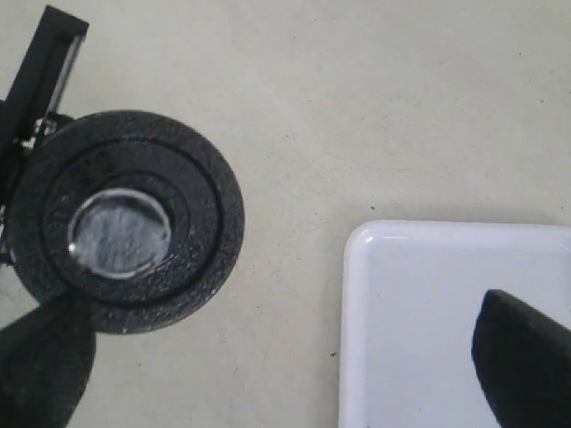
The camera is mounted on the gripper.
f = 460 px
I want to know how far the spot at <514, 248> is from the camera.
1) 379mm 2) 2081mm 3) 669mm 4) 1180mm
1
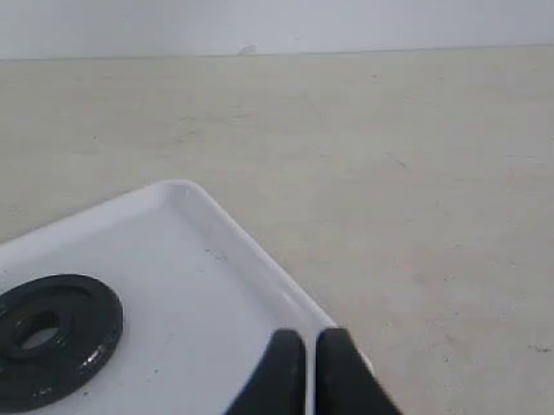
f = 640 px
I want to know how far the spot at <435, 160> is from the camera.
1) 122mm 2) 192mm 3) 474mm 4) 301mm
3
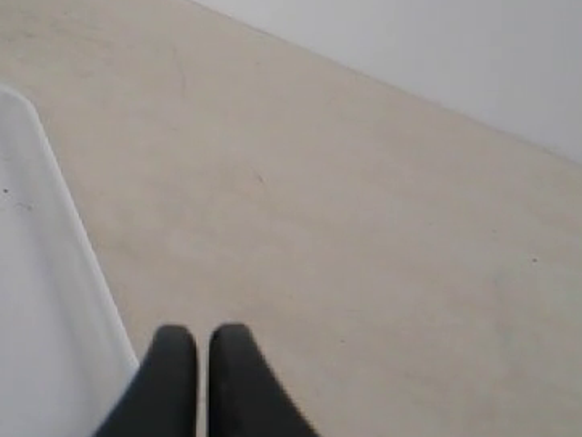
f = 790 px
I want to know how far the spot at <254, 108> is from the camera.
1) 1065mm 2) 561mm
2
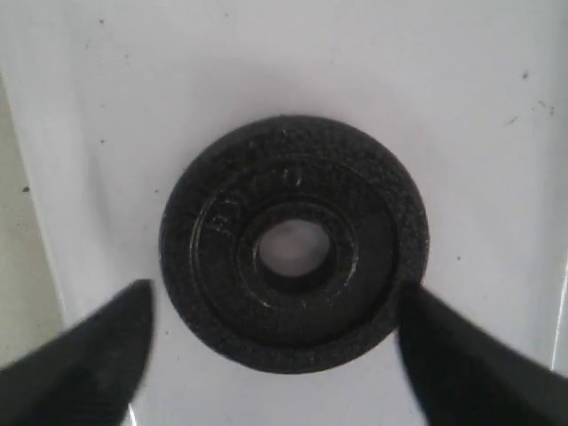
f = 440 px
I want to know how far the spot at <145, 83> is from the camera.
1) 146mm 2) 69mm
1
